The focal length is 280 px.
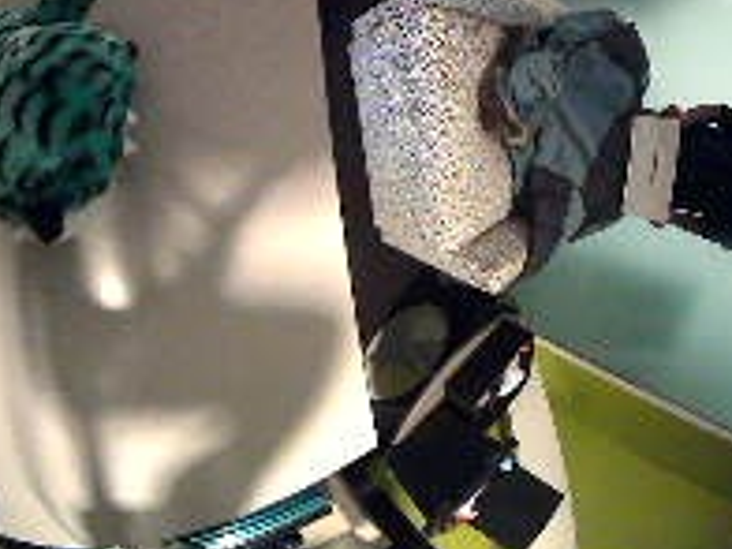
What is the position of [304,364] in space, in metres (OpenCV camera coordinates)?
(-0.047, 0.068, 0.207)

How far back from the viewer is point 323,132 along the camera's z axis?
15.0cm

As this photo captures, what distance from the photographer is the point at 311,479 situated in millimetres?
274

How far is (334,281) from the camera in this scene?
7.66 inches

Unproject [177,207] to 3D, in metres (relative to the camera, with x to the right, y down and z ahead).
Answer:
(-0.097, -0.032, 0.124)

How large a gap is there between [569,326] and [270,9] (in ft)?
7.57

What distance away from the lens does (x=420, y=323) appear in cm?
150.3

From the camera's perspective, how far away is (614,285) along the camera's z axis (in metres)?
1.36

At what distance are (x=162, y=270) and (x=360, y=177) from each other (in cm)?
92.0

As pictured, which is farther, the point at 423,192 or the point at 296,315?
the point at 423,192

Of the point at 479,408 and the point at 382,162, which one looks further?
the point at 479,408

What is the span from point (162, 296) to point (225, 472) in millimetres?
180

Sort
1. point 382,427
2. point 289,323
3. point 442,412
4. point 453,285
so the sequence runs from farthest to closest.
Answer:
1. point 382,427
2. point 453,285
3. point 442,412
4. point 289,323

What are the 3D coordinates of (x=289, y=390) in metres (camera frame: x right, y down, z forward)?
(-0.060, 0.091, 0.209)

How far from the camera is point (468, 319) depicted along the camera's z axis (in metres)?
1.81

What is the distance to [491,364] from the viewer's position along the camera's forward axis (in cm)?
90.3

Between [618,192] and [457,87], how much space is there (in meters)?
0.67

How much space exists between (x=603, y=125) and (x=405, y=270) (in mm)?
984

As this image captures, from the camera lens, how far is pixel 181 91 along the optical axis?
0.10 metres

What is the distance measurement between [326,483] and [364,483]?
838 mm

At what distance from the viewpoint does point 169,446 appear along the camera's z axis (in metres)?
0.17

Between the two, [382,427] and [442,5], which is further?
[382,427]

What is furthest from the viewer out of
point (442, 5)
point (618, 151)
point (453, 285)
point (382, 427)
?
point (382, 427)
